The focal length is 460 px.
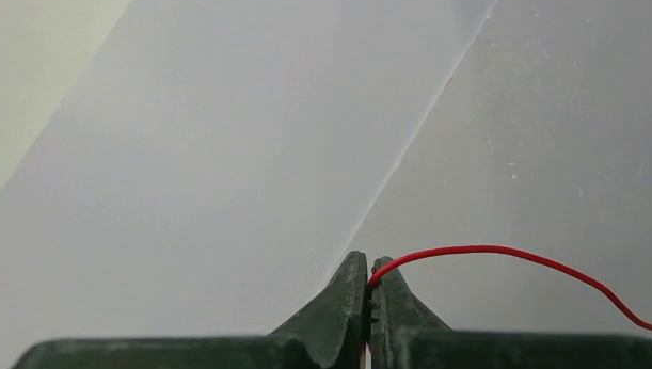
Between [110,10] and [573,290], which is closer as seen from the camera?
[573,290]

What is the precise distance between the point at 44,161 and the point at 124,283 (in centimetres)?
16.4

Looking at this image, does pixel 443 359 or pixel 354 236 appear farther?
pixel 354 236

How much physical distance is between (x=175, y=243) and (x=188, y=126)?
0.133 metres

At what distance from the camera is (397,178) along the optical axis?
0.527 metres

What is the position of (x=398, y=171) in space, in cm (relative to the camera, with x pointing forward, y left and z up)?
(52.8, -8.4, 1.5)

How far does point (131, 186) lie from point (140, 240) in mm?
62

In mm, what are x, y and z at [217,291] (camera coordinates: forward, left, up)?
(520, 119, -119)

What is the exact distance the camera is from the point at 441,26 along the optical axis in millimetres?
547

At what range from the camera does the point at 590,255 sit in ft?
1.645

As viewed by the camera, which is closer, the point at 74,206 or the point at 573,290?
the point at 573,290

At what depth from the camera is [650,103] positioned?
52.1cm

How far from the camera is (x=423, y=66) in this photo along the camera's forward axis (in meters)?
0.542

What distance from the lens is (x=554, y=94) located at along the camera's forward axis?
529 millimetres

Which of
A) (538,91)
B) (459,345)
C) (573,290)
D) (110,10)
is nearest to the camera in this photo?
(459,345)

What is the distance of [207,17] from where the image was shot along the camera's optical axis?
561mm

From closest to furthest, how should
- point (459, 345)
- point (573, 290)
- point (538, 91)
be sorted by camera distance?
point (459, 345) → point (573, 290) → point (538, 91)

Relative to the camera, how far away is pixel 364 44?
549 millimetres

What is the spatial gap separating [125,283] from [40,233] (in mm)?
109

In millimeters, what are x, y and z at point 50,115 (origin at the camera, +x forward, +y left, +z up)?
(590, 327, 81)

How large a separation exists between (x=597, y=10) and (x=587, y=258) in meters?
0.303

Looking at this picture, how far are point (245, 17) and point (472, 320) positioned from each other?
43.6 centimetres

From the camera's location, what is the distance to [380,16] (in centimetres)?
55.2
